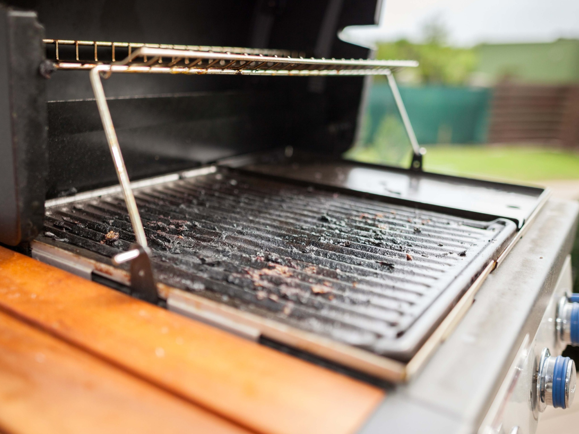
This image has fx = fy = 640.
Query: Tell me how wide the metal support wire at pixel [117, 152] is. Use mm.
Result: 6 millimeters
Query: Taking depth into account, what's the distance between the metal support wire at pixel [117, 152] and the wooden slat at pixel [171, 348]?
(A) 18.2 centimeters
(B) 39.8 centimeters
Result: A
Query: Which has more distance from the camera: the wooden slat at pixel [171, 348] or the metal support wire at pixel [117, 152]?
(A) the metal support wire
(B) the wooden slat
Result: A
